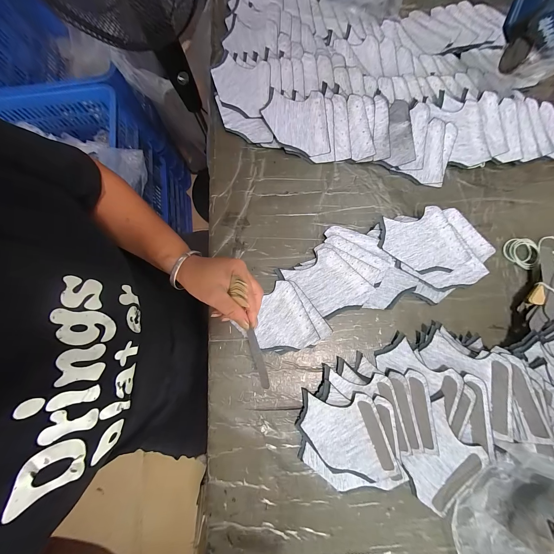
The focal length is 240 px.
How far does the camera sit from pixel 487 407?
0.31 meters

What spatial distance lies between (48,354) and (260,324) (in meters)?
0.23

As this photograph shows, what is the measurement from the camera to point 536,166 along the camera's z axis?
1.357 feet

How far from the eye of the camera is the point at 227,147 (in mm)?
419

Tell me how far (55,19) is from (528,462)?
180.8 cm

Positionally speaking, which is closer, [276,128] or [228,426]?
[228,426]

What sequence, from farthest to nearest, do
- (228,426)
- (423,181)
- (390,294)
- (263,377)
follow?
(423,181), (390,294), (228,426), (263,377)

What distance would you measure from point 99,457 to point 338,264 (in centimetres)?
35.6

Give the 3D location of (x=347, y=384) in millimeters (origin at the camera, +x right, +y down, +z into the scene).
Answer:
(99, 153, 336)

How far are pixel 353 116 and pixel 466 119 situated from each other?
0.19 metres

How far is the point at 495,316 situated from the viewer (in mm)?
362

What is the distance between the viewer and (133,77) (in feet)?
2.29

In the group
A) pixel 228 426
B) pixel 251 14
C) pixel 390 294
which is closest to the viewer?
pixel 228 426

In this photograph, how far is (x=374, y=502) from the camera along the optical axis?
12.23 inches

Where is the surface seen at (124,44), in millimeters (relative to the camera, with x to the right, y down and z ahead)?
(-312, -475, 484)

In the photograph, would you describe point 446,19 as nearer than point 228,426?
No

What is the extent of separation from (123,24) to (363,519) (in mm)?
878

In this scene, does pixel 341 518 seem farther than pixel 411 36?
No

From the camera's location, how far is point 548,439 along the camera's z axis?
0.930 feet

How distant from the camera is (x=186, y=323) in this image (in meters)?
0.40

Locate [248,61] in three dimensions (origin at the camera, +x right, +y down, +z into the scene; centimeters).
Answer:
(-5.3, -39.6, 43.5)

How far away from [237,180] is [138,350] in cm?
29.4

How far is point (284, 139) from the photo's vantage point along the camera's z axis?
40.6 centimetres
